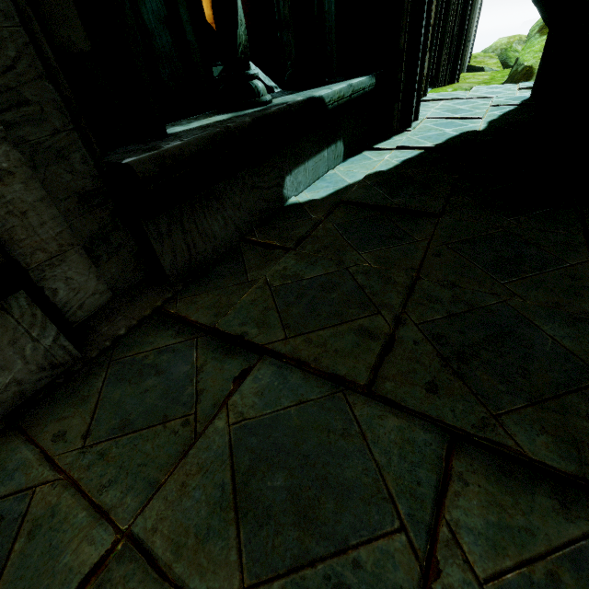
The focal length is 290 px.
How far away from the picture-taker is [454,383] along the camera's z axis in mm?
1113

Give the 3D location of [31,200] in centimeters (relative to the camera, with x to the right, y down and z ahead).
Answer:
(-106, -38, 119)

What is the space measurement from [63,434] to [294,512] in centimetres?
98

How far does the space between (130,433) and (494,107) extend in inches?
244

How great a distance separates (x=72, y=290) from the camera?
54.8 inches

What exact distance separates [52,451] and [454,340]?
1674 millimetres

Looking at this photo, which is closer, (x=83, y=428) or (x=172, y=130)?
(x=83, y=428)

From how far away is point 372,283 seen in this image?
1583 millimetres

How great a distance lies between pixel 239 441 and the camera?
1056mm

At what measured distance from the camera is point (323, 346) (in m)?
1.29

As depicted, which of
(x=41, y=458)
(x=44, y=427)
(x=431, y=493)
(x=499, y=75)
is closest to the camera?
(x=431, y=493)

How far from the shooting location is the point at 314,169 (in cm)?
287

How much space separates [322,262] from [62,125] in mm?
1361

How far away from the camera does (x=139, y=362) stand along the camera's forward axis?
144cm

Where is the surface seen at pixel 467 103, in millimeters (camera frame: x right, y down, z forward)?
(2971, -3288, 5070)

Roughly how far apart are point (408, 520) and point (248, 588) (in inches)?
18.2

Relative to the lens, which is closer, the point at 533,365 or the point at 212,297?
the point at 533,365

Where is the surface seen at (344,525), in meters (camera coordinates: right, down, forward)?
(0.14, 0.66, 0.84)

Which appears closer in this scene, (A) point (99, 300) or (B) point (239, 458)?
(B) point (239, 458)

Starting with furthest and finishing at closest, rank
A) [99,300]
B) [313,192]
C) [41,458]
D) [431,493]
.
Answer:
[313,192], [99,300], [41,458], [431,493]

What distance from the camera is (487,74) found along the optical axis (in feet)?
30.9

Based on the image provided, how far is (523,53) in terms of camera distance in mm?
6203

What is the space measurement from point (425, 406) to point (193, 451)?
843 millimetres
